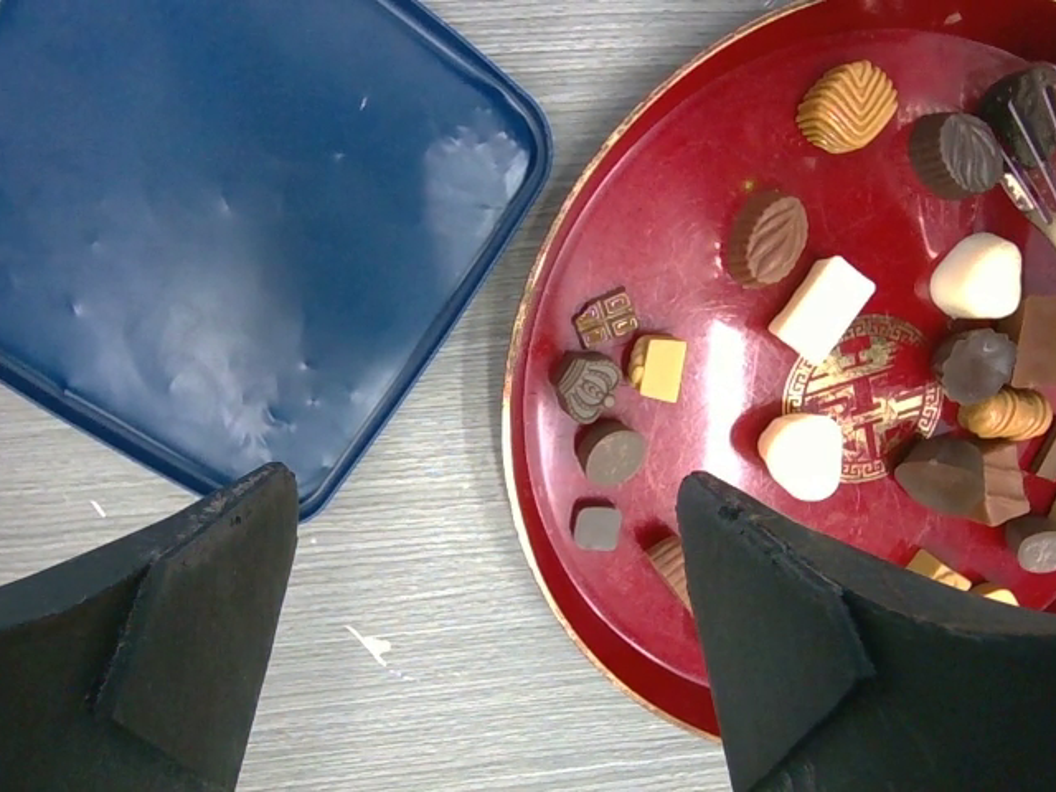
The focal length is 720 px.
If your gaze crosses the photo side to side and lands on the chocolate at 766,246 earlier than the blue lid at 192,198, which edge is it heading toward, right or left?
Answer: left
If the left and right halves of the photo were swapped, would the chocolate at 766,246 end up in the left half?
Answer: yes
